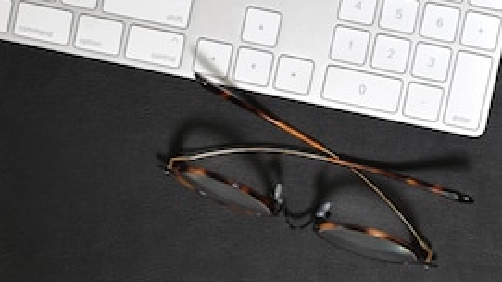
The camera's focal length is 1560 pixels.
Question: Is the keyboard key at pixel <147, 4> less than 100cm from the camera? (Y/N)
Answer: Y

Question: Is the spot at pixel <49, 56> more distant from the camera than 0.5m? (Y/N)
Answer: Y

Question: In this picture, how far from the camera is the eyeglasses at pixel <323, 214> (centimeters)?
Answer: 73.6cm or so.

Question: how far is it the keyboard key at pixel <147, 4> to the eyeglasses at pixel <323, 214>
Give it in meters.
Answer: roughly 0.127m

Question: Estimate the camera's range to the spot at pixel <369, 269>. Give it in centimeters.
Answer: Estimated at 74.4cm.

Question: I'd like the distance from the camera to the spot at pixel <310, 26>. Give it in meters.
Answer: Somewhere near 0.716m.

